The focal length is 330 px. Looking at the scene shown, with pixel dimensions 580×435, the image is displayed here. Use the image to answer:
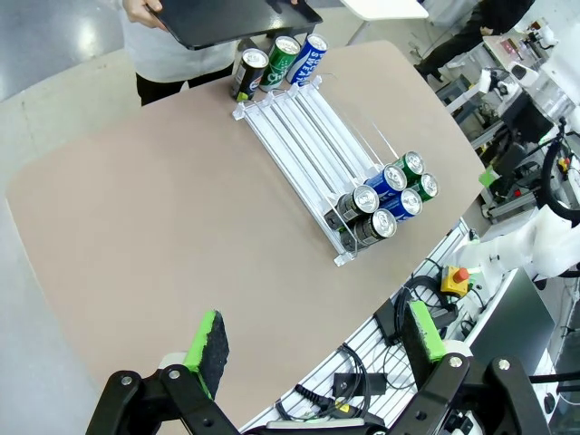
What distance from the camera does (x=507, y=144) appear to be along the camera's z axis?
43.0 centimetres

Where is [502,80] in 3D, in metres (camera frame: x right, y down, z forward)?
(0.348, -0.230, 0.421)

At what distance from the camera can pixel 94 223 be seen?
0.488 metres

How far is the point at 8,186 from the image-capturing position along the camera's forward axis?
0.435 metres

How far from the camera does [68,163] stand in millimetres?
493

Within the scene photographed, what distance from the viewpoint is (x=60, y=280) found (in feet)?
1.437

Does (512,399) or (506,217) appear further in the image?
(506,217)

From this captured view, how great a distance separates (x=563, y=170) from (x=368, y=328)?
204.2 centimetres

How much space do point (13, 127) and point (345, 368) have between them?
1.830 meters

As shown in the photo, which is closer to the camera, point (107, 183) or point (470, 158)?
point (107, 183)

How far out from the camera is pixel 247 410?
490mm

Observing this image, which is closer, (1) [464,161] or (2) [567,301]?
(1) [464,161]

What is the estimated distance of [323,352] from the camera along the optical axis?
0.573 m

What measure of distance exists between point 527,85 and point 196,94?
620 millimetres

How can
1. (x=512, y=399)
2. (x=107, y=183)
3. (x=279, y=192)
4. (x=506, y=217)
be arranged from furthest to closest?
(x=506, y=217)
(x=279, y=192)
(x=107, y=183)
(x=512, y=399)

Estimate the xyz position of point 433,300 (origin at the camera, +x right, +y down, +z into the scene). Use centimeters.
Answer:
(43.0, 23.5, 89.4)

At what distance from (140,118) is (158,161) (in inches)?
4.07

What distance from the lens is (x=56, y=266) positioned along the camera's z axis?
1.446 ft

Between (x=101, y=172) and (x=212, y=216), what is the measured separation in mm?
221

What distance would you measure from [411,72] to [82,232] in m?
1.041

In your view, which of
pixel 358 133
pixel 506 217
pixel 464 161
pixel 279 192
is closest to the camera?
pixel 279 192

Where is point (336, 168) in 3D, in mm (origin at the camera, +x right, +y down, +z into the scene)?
(103, -116, 702)

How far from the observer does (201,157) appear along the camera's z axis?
59.6 centimetres
